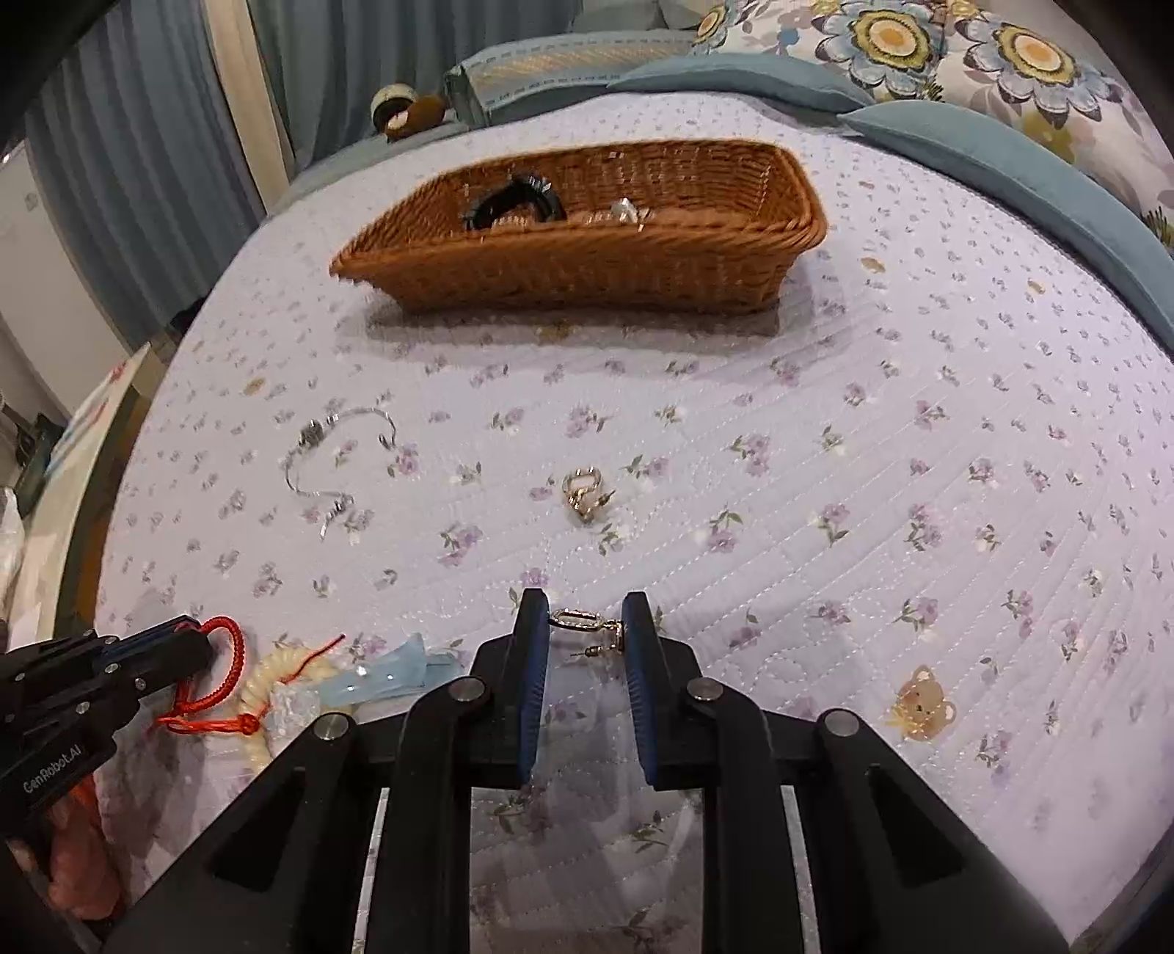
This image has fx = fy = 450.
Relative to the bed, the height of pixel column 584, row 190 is 0.033 meters.
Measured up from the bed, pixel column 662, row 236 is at 0.057 meters.
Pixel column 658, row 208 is 0.016 meters above the bed.
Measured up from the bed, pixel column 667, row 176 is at 0.041 meters.
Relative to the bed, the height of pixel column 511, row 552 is 0.000 meters.
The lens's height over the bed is 0.129 meters.
